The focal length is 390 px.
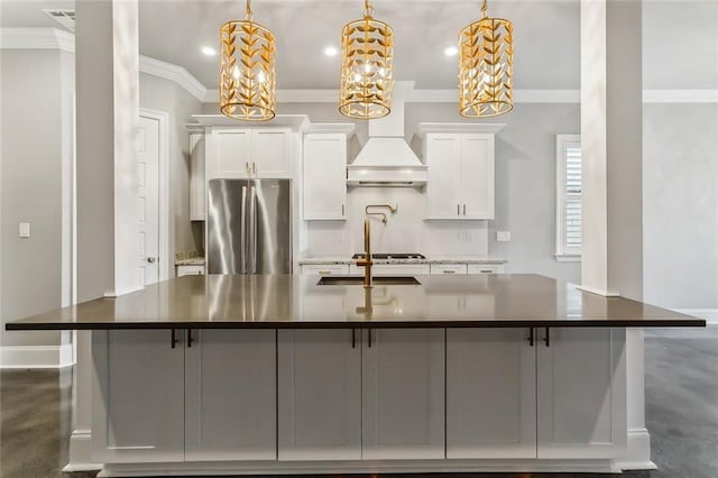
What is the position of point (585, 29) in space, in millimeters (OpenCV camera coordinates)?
(1244, -1151, 2158)

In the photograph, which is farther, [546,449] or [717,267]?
[717,267]

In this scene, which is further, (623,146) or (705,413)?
(705,413)

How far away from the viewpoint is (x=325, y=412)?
1.89 m

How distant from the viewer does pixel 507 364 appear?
6.20 feet

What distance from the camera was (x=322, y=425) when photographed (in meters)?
1.89

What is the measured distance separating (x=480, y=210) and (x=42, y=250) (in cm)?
436

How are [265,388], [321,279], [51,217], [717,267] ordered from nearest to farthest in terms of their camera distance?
1. [265,388]
2. [321,279]
3. [51,217]
4. [717,267]

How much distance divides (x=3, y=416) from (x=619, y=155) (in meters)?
4.07

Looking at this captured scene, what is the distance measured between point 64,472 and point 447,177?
3.95 m

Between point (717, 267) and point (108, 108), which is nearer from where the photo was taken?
point (108, 108)

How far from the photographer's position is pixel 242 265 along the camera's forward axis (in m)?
3.93

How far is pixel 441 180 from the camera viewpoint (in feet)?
14.5

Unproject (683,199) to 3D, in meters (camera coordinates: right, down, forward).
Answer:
(4.08, -0.50, 4.93)

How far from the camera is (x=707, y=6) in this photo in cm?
308

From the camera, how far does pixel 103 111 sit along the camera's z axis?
2018mm

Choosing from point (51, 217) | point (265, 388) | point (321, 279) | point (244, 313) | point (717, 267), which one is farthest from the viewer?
point (717, 267)

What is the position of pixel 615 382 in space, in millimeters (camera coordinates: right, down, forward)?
(1244, 694, 1903)

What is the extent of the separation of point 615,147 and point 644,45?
8.38 feet

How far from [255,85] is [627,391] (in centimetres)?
252

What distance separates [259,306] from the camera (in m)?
1.66

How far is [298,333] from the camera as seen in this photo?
190 cm

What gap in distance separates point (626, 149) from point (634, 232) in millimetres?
431
